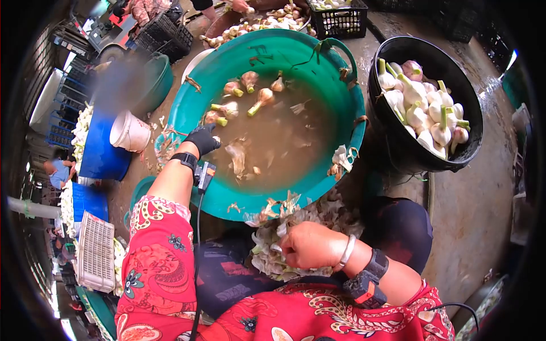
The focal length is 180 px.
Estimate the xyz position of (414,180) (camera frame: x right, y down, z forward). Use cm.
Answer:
(59.7, 6.6, 54.7)

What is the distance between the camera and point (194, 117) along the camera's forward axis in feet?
1.779

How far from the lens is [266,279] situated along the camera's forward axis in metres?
0.403

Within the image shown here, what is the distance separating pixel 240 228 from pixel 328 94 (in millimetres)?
562

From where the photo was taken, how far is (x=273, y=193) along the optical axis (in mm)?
433

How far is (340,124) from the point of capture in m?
0.402

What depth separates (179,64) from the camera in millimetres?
1106

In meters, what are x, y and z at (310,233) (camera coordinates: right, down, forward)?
(0.055, 0.099, 0.230)

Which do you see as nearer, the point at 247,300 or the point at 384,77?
the point at 247,300

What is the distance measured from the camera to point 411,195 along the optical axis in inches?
21.46

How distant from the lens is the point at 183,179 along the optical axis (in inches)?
11.20

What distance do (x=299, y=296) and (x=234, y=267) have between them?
224mm

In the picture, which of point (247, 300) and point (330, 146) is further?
point (330, 146)

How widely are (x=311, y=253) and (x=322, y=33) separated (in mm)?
1015

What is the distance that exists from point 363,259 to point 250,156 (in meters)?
0.380

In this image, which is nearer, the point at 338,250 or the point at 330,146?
the point at 338,250

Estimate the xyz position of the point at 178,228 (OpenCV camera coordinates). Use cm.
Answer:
(-13.2, 9.1, 20.9)

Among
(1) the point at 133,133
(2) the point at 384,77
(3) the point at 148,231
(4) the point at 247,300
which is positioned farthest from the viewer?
(1) the point at 133,133

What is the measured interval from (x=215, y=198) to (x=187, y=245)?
268 mm

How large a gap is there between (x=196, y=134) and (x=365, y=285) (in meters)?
0.437

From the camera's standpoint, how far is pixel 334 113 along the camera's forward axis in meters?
0.416

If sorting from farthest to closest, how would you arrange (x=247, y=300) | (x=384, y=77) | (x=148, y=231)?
(x=384, y=77), (x=247, y=300), (x=148, y=231)

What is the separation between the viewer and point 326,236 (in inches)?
8.81
